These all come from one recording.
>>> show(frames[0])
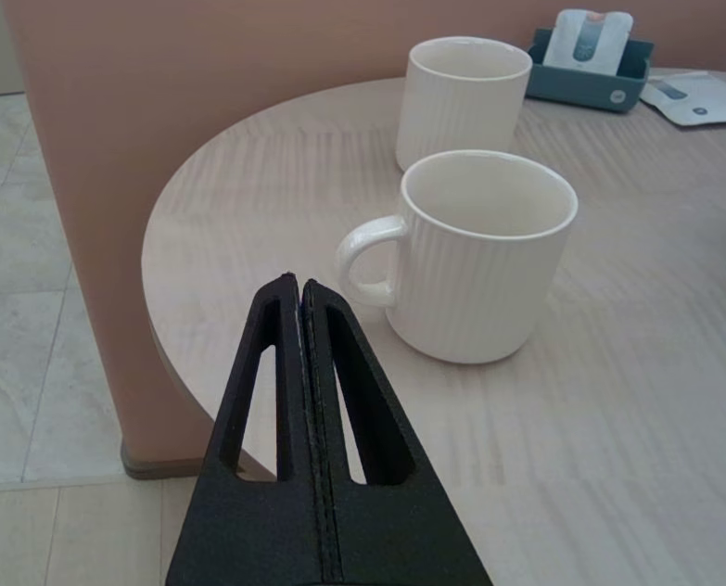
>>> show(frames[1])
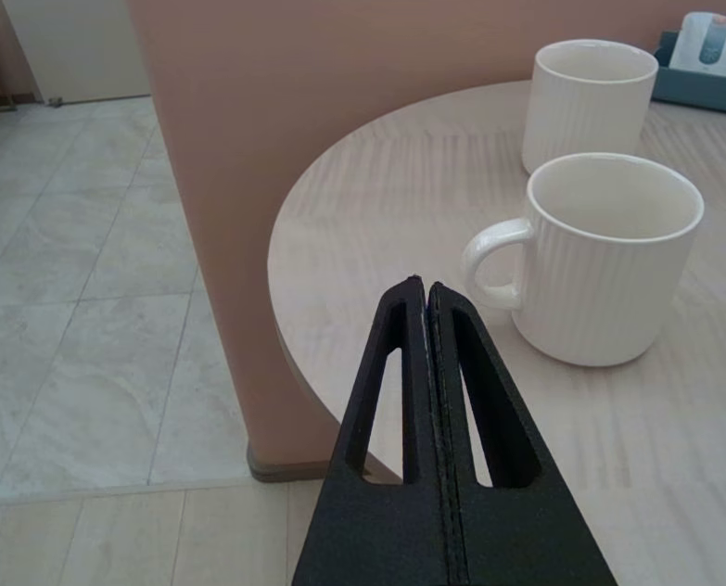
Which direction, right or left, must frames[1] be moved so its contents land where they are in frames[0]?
Left.
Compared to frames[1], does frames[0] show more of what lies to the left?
No.
